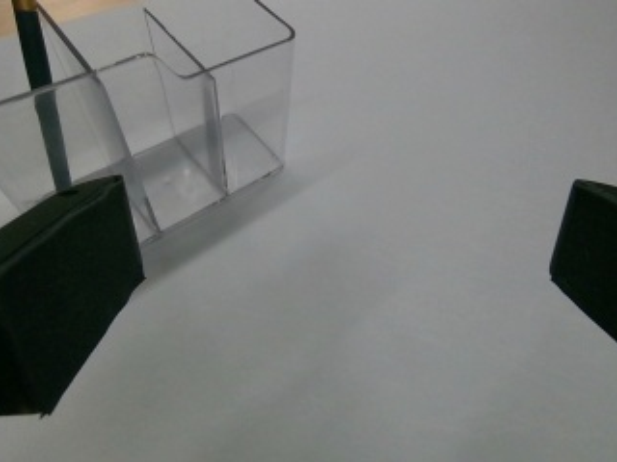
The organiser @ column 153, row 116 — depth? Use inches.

Depth: 6.3 in.

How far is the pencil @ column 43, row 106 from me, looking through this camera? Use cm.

The depth is 13.1 cm.

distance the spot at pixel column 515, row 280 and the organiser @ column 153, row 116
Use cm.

Looks like 19.5 cm.

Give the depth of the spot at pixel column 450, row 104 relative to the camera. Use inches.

That's 11.8 in.

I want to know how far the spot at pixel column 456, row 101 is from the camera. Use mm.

Maybe 302 mm.

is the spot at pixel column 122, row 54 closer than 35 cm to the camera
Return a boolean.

true

